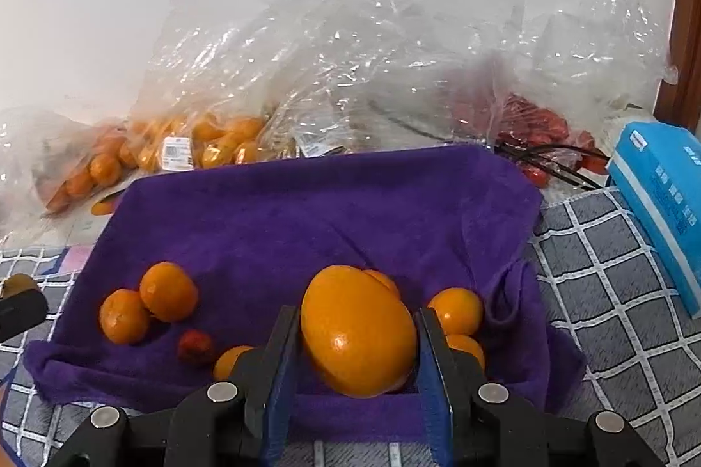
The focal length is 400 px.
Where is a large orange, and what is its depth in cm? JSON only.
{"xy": [359, 338], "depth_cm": 9.8}
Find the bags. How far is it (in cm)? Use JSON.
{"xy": [364, 52], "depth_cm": 29.9}
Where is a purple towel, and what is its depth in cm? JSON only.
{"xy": [325, 218], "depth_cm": 32.1}
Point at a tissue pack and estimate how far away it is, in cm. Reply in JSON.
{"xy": [690, 218], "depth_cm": 19.9}
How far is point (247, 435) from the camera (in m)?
0.068
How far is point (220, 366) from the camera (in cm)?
20.7
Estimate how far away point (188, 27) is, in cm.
33.0
